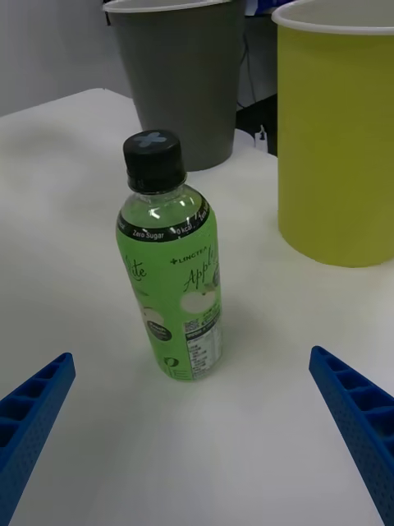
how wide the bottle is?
approximately 5.9 cm
